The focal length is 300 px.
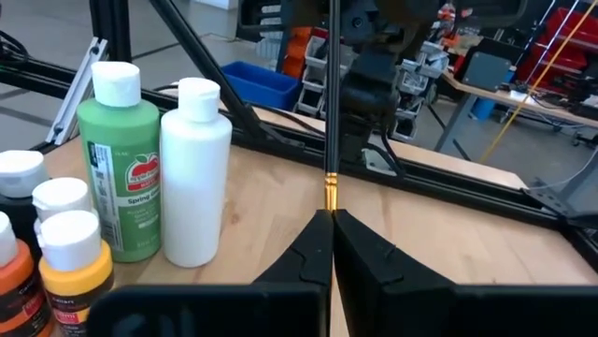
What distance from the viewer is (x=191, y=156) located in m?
0.210

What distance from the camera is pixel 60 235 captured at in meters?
0.159

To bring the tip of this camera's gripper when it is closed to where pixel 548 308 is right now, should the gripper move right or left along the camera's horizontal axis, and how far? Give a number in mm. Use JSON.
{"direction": "right", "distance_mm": 19}

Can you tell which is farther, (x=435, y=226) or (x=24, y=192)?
(x=435, y=226)

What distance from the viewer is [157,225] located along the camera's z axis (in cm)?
25.9

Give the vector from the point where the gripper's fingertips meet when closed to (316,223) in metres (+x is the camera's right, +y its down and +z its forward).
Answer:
(-0.006, -0.002, -0.017)

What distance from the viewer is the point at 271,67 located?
238.2 centimetres

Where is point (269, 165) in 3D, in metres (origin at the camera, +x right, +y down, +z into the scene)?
(-0.044, -0.007, 0.442)

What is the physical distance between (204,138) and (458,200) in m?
0.411

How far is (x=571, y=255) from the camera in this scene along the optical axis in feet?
1.403

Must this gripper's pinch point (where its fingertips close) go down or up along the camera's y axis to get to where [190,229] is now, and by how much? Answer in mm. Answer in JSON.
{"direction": "down", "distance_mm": 30}

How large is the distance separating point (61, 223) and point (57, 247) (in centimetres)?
1.4

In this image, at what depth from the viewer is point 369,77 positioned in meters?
0.392

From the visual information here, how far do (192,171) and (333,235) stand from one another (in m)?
0.157

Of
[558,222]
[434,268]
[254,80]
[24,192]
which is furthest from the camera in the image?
[254,80]

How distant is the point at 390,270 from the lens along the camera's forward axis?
6.3 centimetres

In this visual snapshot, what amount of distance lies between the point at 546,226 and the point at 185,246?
526mm

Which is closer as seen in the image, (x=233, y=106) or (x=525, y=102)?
(x=233, y=106)

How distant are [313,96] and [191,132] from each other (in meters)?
1.866

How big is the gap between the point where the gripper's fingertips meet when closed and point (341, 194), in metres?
0.320

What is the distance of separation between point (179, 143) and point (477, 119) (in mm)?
4099

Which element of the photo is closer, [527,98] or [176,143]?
[176,143]

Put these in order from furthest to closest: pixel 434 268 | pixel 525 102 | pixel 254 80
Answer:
pixel 254 80
pixel 525 102
pixel 434 268

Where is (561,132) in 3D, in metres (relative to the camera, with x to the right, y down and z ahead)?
(3.380, -0.491, 3.909)

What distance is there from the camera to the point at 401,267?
0.212 feet

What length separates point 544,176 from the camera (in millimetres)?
2655

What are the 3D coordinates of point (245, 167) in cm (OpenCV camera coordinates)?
(-7.7, -0.5, 42.6)
